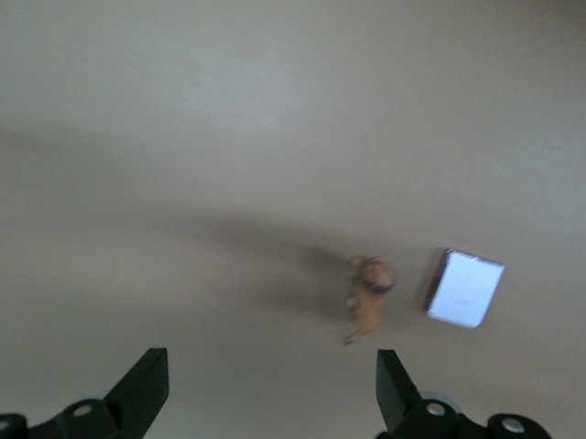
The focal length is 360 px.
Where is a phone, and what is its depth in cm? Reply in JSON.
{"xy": [466, 288], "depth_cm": 43.8}
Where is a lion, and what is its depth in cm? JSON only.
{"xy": [373, 298], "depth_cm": 39.6}
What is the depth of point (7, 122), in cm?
36.9
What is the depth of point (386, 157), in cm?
41.0
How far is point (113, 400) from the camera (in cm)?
11.4
